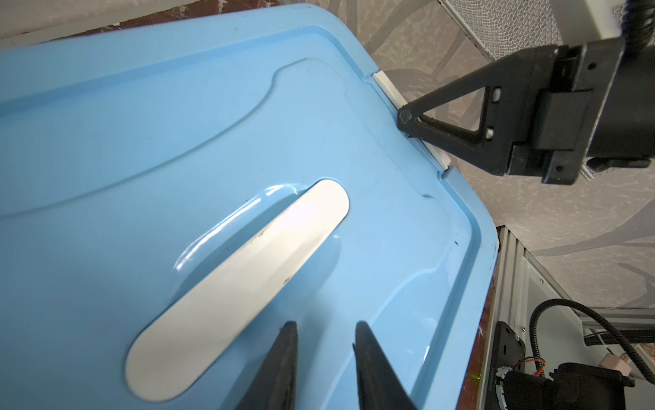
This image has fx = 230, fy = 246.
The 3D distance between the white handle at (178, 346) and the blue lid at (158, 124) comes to 9 cm.
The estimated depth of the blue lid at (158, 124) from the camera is 10 cm.
